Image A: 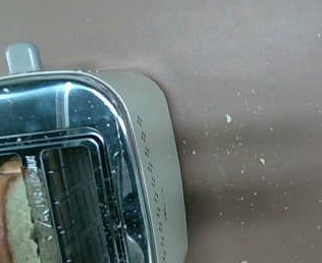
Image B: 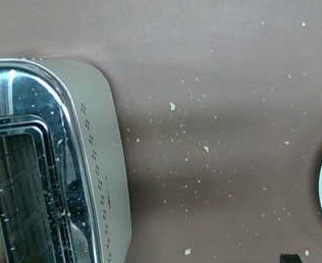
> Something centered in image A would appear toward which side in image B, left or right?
Left.
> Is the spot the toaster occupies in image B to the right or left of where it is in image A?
Left.
